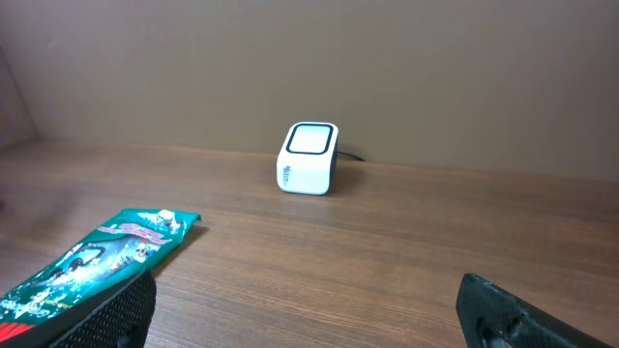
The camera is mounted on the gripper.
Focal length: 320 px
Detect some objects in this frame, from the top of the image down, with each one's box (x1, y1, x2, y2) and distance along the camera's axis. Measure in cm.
- white box device: [277, 122, 339, 195], 51.4 cm
- green plastic bag: [0, 209, 200, 328], 40.0 cm

